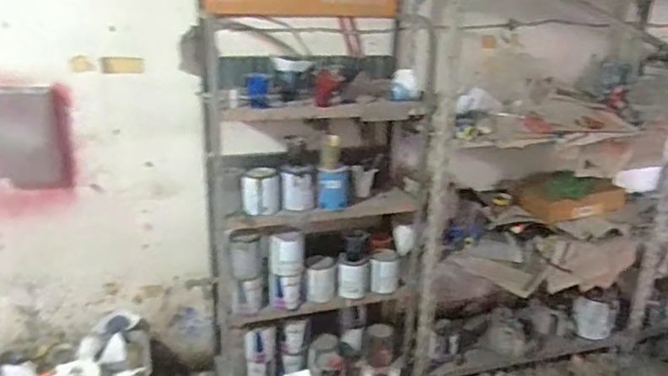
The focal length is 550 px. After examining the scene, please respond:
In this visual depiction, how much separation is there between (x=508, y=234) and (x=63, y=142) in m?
1.627

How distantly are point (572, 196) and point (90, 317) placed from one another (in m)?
1.888

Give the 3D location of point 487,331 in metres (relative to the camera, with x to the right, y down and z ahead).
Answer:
(0.629, 0.587, 2.260)

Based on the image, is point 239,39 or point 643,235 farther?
point 643,235

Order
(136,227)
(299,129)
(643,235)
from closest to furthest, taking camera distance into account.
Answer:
(299,129) < (136,227) < (643,235)

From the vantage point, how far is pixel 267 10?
6.340 feet

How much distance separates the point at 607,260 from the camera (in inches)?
89.63

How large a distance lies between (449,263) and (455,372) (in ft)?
1.630

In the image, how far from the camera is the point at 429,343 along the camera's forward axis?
2.234 metres

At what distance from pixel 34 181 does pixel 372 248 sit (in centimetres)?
118.4

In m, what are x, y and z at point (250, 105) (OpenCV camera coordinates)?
(-0.257, -0.254, 1.713)

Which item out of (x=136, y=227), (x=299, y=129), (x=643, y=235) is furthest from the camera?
(x=643, y=235)

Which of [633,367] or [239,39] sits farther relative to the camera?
[633,367]

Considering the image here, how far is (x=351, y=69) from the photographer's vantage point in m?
1.898

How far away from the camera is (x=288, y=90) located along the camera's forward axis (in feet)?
5.768

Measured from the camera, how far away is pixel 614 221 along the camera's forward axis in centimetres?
220.4

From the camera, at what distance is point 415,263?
206.1 cm

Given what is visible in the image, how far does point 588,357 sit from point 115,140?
82.74 inches

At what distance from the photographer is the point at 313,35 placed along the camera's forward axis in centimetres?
202.9

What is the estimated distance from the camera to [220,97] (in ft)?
5.562

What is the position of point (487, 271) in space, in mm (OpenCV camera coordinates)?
(587, 317, 2112)

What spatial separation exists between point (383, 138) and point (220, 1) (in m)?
0.744

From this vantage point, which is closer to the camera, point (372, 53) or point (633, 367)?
point (372, 53)
